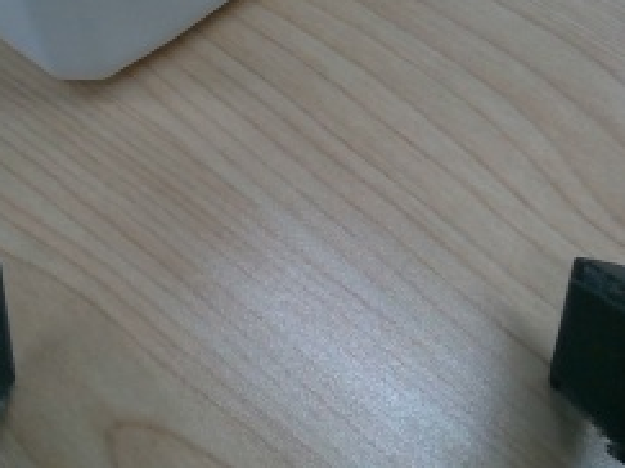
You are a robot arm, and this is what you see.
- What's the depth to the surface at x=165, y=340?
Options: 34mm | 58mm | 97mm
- 97mm
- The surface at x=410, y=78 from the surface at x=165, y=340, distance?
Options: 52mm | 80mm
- 80mm
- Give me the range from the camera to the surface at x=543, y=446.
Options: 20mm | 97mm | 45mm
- 97mm
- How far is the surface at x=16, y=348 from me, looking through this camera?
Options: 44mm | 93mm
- 93mm
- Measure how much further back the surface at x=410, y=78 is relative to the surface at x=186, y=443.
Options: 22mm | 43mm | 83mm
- 43mm
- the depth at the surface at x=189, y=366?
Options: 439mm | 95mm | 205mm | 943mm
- 95mm
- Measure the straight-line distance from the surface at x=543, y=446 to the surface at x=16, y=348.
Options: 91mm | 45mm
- 91mm
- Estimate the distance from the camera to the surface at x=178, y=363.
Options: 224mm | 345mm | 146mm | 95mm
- 95mm
